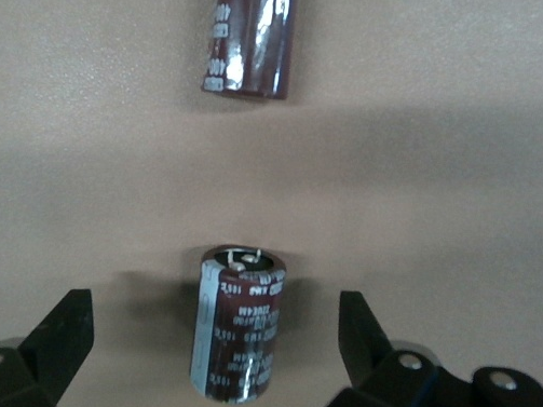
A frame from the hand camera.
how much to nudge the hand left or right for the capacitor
Right: 9 mm
